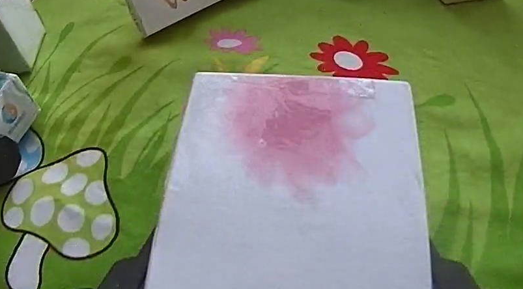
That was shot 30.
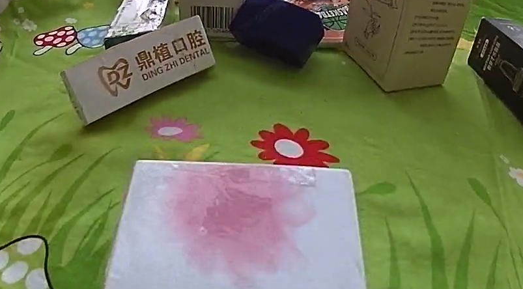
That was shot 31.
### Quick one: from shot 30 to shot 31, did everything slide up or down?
Down.

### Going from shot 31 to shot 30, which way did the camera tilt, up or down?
Down.

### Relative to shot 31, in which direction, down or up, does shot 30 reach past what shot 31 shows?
Down.

